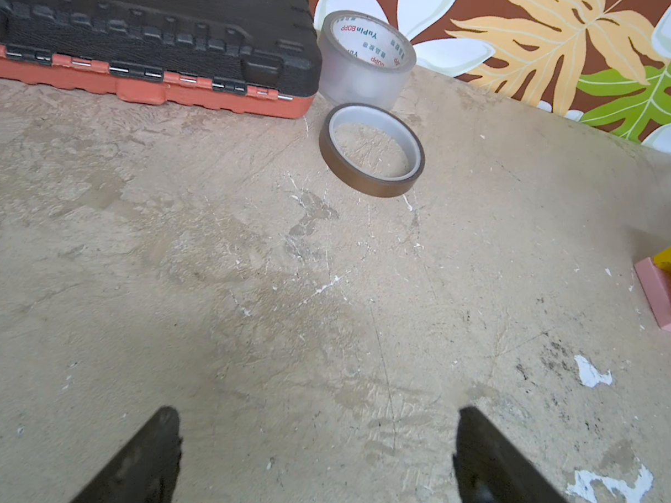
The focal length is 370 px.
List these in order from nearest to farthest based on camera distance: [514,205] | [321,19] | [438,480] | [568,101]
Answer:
[438,480]
[514,205]
[321,19]
[568,101]

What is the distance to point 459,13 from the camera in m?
0.430

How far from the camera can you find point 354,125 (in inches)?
13.24

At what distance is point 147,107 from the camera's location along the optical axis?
26.9 centimetres

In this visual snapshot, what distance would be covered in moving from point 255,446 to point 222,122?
21.7 centimetres

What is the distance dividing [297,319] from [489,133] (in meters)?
0.307

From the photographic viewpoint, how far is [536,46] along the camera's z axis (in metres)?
0.456

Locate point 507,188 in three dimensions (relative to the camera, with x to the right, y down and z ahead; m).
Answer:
(0.166, -0.058, 0.364)

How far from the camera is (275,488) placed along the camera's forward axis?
182 millimetres

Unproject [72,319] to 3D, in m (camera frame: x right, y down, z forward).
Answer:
(-0.134, 0.032, 0.186)

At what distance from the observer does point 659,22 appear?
429mm

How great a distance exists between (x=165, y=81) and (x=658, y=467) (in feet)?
1.333

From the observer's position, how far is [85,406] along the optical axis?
17.1 cm

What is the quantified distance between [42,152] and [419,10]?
0.412 meters

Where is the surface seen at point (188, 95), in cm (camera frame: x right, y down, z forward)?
(-11.1, -11.0, 26.7)

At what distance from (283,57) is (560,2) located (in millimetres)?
359

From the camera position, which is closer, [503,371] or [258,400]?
[258,400]

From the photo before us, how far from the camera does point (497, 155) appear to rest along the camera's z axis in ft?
1.275

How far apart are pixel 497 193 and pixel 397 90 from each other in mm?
131

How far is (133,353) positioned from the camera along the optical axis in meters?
0.188

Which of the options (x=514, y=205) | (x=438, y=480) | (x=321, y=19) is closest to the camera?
(x=438, y=480)

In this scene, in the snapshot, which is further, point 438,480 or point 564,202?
point 564,202

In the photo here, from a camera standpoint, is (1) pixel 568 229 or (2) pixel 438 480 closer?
(2) pixel 438 480
